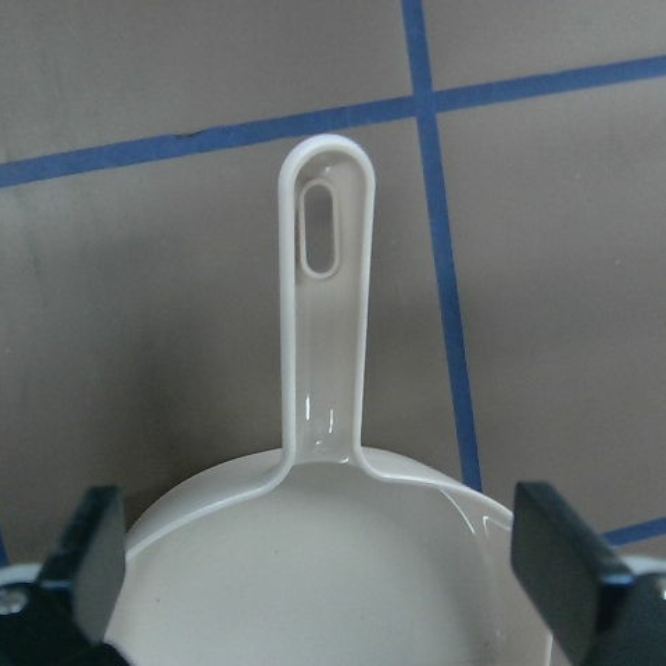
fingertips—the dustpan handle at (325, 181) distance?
18.1 centimetres
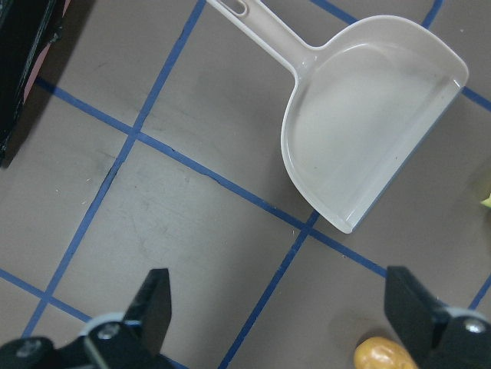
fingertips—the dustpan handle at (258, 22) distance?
28.6 centimetres
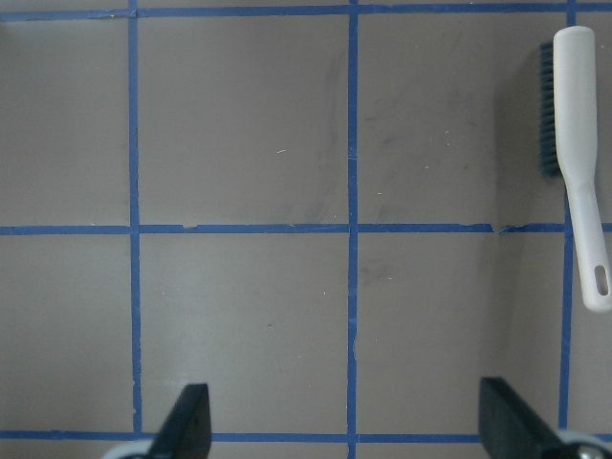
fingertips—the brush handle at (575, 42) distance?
43.5 centimetres
